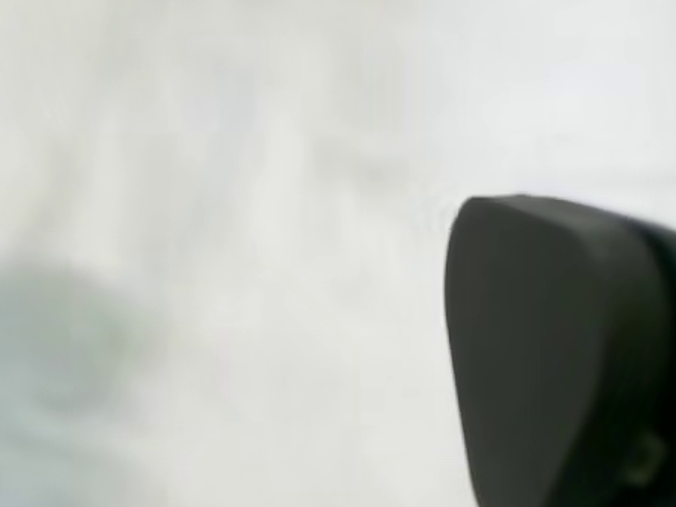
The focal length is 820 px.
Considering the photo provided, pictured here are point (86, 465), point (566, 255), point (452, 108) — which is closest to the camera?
point (566, 255)

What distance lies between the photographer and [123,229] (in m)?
0.147

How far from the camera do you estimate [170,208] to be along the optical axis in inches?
6.01

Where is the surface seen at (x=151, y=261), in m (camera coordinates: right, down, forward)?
(-0.035, 0.001, 0.149)

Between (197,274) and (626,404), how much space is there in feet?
0.306

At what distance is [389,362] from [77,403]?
67 mm

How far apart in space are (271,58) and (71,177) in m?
0.050

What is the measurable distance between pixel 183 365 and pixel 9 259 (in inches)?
1.47

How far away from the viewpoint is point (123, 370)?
14.3cm

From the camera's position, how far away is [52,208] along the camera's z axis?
140 millimetres

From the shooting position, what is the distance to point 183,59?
15.9cm

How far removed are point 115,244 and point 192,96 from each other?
0.034m

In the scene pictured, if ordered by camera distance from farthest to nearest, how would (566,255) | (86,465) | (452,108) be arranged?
1. (452,108)
2. (86,465)
3. (566,255)

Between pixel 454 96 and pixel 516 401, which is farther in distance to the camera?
pixel 454 96

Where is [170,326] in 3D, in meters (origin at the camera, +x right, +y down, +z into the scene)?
(-0.031, 0.013, 0.149)

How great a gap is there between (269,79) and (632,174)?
10.3cm

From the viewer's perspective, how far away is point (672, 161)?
0.232 m

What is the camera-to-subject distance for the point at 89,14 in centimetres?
15.0

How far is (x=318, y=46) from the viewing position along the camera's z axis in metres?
0.177

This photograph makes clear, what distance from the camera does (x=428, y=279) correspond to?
0.604ft

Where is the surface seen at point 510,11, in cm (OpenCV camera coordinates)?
(3.9, -5.7, 20.8)

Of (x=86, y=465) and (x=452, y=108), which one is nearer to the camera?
(x=86, y=465)

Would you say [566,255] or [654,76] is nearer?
[566,255]
